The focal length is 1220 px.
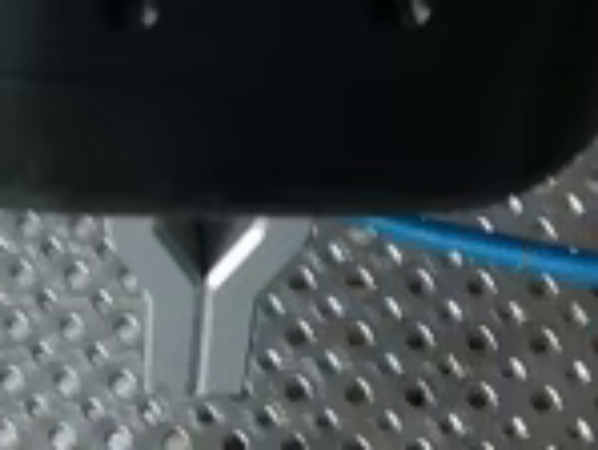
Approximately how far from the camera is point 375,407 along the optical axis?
416 millimetres

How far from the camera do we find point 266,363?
423 mm

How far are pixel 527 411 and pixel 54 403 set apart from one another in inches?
6.23

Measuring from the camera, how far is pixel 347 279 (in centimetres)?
43.3

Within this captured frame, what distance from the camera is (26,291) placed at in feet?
1.40

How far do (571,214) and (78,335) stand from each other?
175 millimetres

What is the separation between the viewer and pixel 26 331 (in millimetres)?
424

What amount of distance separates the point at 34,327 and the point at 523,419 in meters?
0.17

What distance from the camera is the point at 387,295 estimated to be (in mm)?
430

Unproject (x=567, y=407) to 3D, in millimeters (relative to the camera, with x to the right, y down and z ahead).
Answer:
(87, 60, 418)

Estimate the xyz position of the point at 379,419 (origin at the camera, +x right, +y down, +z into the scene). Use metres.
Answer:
(0.027, 0.065, 0.415)

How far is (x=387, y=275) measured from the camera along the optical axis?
433mm

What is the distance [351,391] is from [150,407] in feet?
0.23

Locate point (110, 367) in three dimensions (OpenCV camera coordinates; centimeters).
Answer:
(-6.5, 5.0, 41.9)

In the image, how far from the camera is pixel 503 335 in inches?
16.76

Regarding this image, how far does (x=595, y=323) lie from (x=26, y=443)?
196 millimetres

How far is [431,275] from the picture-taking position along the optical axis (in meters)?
0.43
